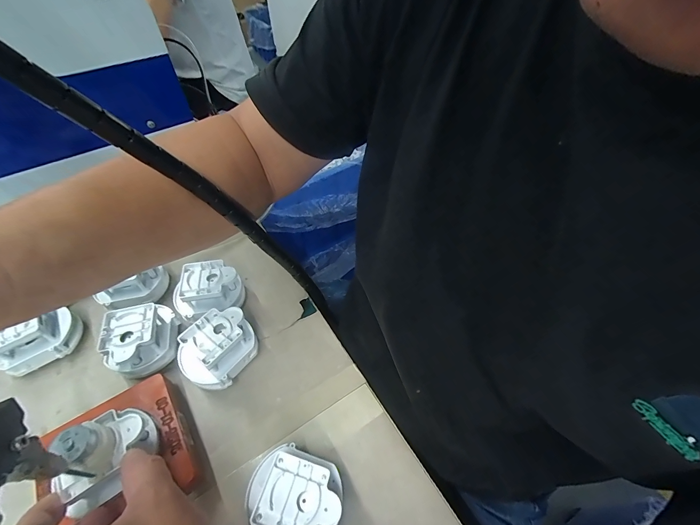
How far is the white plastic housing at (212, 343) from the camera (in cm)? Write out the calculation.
Edges: (184, 376), (249, 323)
Physical span ≈ 8.2 cm
Apparent span = √((249 − 184)² + (376 − 323)²) = 84 px
Focal length ≈ 310 px
Depth = focal length × physical span / apparent span = 310 × 8.2 / 84 = 30.3 cm
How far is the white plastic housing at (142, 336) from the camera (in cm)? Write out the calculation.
Edges: (97, 342), (177, 342)
Physical span ≈ 7.9 cm
Apparent span = 177 − 97 = 80 px
Depth = focal length × physical span / apparent span = 310 × 7.9 / 80 = 30.6 cm
